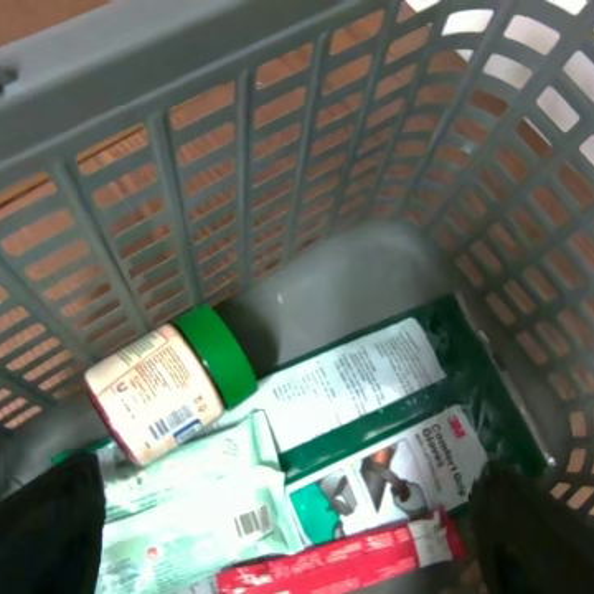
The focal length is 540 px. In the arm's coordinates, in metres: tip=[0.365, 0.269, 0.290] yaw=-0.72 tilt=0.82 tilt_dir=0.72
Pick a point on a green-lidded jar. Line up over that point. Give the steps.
Green-lidded jar: at (165, 385)
Going straight down, the gripper lands at: (231, 492)
Error right in the picture ≈ -0.040 m
Error up in the picture ≈ 0.055 m
Picture right, in the arm's axes = (cos(yaw), sin(yaw)) = (cos(-0.72), sin(-0.72)) = (0.752, -0.659)
Picture up, in the arm's axes = (-sin(yaw), cos(yaw)) = (0.659, 0.752)
Move = error right × picture right + error up × picture up = -0.040 × (0.752, -0.659) + 0.055 × (0.659, 0.752) = (0.006, 0.068) m
Target = tip + move = (0.365, 0.269) + (0.006, 0.068) = (0.371, 0.337) m
Distance to move = √(0.006² + 0.068²) = 0.068 m
Lined up already (within 0.02 m)? 0.068 ≥ 0.02, so no
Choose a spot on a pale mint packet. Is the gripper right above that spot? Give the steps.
Pale mint packet: at (198, 510)
Going straight down, the gripper lands at: (231, 492)
Error right in the picture ≈ -0.019 m
Error up in the picture ≈ -0.010 m
Picture right, in the arm's axes = (cos(yaw), sin(yaw)) = (cos(-0.72), sin(-0.72)) = (0.752, -0.659)
Picture up, in the arm's axes = (-sin(yaw), cos(yaw)) = (0.659, 0.752)
Move = error right × picture right + error up × picture up = -0.019 × (0.752, -0.659) + (-0.010) × (0.659, 0.752) = (-0.021, 0.005) m
Target = tip + move = (0.365, 0.269) + (-0.021, 0.005) = (0.344, 0.274) m
Distance to move = √((-0.021)² + 0.005²) = 0.022 m
Lined up (within 0.02 m)? 0.022 ≥ 0.02, so no
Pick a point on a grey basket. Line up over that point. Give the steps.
Grey basket: at (210, 137)
Going straight down, the gripper lands at: (231, 492)
Error right in the picture ≈ -0.022 m
Error up in the picture ≈ 0.131 m
Picture right, in the arm's axes = (cos(yaw), sin(yaw)) = (cos(-0.72), sin(-0.72)) = (0.752, -0.659)
Picture up, in the arm's axes = (-sin(yaw), cos(yaw)) = (0.659, 0.752)
Move = error right × picture right + error up × picture up = -0.022 × (0.752, -0.659) + 0.131 × (0.659, 0.752) = (0.070, 0.113) m
Target = tip + move = (0.365, 0.269) + (0.070, 0.113) = (0.435, 0.382) m
Distance to move = √(0.070² + 0.113²) = 0.133 m
Lined up already (within 0.02 m)? 0.133 ≥ 0.02, so no
